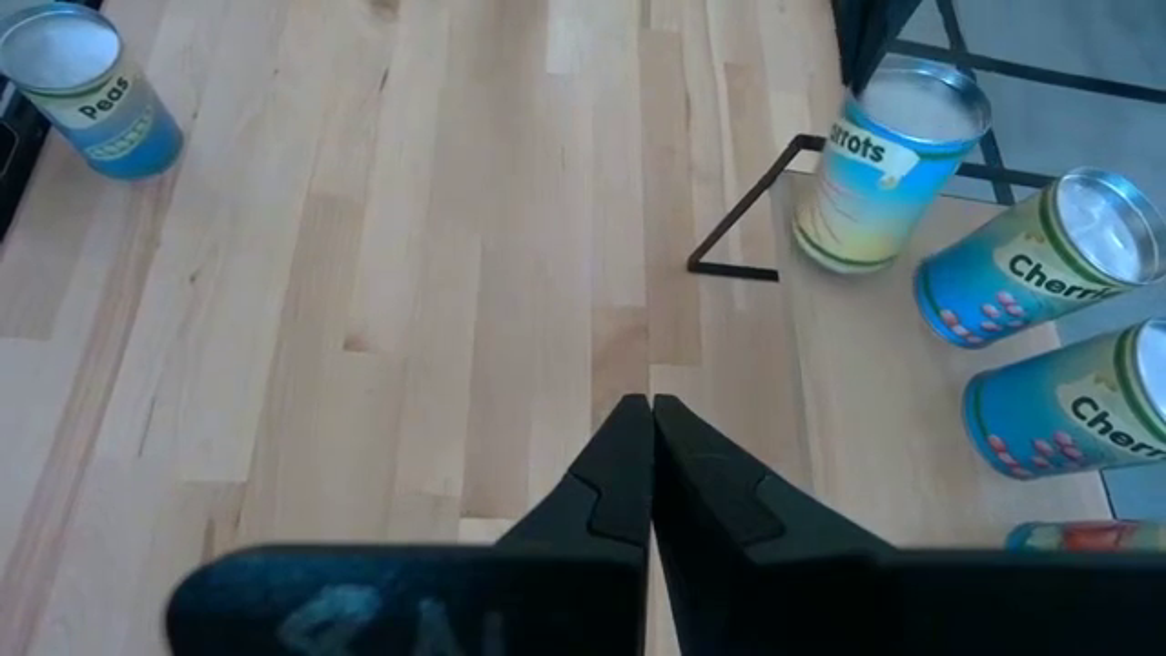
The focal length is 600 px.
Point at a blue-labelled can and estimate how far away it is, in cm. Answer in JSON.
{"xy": [66, 64], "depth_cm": 36.6}
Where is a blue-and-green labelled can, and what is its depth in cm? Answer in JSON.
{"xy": [908, 128], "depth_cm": 28.1}
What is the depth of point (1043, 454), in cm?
31.8
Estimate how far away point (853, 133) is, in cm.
30.0
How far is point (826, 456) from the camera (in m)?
0.327
